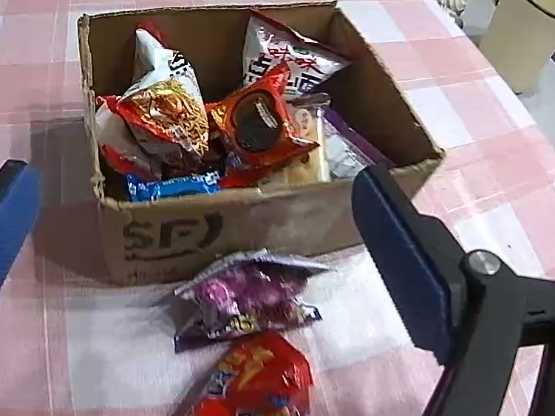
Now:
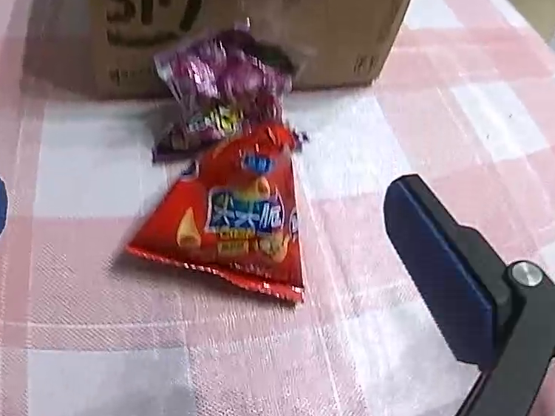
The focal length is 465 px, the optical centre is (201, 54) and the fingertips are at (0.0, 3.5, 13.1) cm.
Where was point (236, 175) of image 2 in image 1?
[260, 406]
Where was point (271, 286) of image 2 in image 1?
out of view
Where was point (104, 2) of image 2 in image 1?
[121, 240]
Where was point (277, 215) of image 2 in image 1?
out of view
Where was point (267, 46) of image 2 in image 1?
[286, 264]
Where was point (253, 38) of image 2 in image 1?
[272, 261]
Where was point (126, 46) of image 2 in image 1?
[143, 260]
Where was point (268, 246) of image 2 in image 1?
out of view
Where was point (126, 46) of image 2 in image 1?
[144, 261]
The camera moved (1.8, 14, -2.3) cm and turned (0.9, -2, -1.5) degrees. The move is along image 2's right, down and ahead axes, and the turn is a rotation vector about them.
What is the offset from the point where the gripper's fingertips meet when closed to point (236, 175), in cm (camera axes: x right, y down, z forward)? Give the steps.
In image 1: (260, 406)
Lens distortion: too large to triangulate
Depth by eye ≈ 24.5 cm
Right of the camera = (x - centre x) * depth / focal length = (236 - 201) * 24.5 / 465 = 1.8 cm
Down from the camera = (y - centre y) * depth / focal length = (175 - 54) * 24.5 / 465 = 6.4 cm
Offset = (right, down, depth) - fingertips = (1.8, 6.4, 24.5) - (0.0, 3.5, 13.1) = (1.8, 2.9, 11.4) cm
Would closing now pinch that exact spot? no
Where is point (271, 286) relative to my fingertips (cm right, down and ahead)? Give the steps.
In image 1: out of view, so can't triangulate
Depth by eye ≈ 22.7 cm
Right of the camera ≈ 3.8 cm
Down from the camera ≈ 12.5 cm
Offset = (right, down, depth) - fingertips = (3.8, 12.5, 22.7) - (0.0, 3.5, 13.1) = (3.8, 9.0, 9.6) cm
Would closing now pinch that exact spot? no
